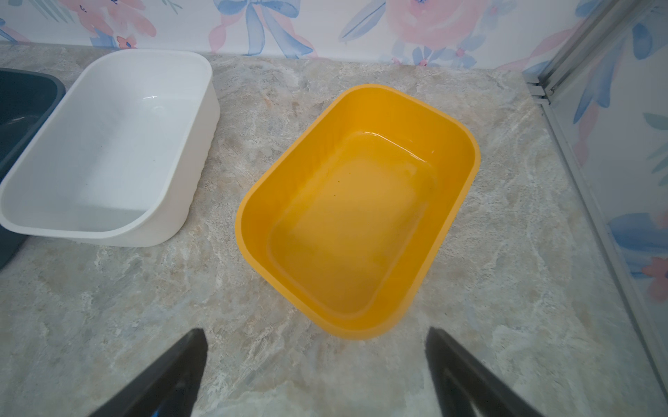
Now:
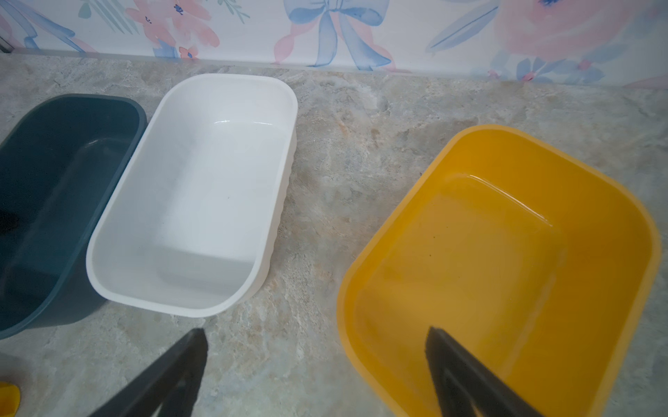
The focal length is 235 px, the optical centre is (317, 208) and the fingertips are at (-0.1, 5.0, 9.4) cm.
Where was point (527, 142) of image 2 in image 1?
[397, 96]
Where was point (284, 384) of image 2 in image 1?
[203, 309]
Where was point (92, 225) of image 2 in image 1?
[4, 170]
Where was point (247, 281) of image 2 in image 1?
[150, 209]
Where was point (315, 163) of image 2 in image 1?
[241, 130]
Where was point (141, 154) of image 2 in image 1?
[60, 116]
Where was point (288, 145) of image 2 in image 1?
[204, 102]
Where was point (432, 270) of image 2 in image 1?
[335, 204]
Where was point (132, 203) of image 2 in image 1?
[50, 158]
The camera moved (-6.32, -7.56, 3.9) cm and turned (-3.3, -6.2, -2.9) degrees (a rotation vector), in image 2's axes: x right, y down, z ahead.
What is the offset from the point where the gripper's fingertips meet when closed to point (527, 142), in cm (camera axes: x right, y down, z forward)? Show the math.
In image 1: (397, 96)
Lens distortion: small
Corrected for the turn = (397, 96) rotated by (3.3, 6.2, 2.9) degrees = (436, 78)
Parallax in x = 436 - 527 = -91 px
Pixels from centre = 436 - 317 = 119 px
Depth = (focal length · move right - pixels from centre · move ahead) / parallax = (235 · (-6.32) - 119 · 3.9) / (-91) = (-1485.2 - 464.1) / (-91) = -1949.3 / (-91) = 21.4 cm
Right of the camera ≈ 19.3 cm
Down from the camera ≈ -5.6 cm
From the fingertips = (right, down, depth) - fingertips = (19.3, -5.6, 21.4) - (-0.1, 5.0, 9.4) = (19.4, -10.6, 12.0) cm
Between the fingers? no
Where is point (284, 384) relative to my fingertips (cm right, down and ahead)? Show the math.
In image 1: (203, 309)
Lens distortion: small
Corrected for the turn = (203, 309) rotated by (3.3, 6.2, 2.9) degrees = (231, 284)
Parallax in y = 284 - 384 = -100 px
Pixels from centre = 284 - 208 = 76 px
Depth = (focal length · move down - pixels from centre · move ahead) / parallax = (235 · (-7.56) - 76 · 3.9) / (-100) = (-1776.6 - 296.4) / (-100) = -2073 / (-100) = 20.7 cm
Right of the camera ≈ -2.9 cm
Down from the camera ≈ 14.6 cm
From the fingertips = (right, down, depth) - fingertips = (-2.9, 14.6, 20.7) - (-0.1, 5.0, 9.4) = (-2.8, 9.6, 11.3) cm
Between the fingers? no
